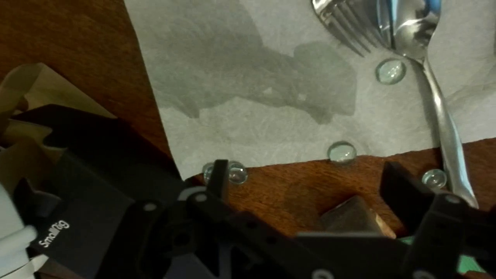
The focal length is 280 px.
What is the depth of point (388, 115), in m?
0.216
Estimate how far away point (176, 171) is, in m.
0.234
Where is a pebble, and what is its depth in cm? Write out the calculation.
Pixel: (390, 73)
Edges: (375, 71), (405, 71)
Apparent size = 405 - 375 = 30 px
Real size ≈ 2.1 cm
Distance from the camera = focal length · real size / apparent size = 280 · 2.1 / 30 = 19.6 cm
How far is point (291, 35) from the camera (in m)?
0.197
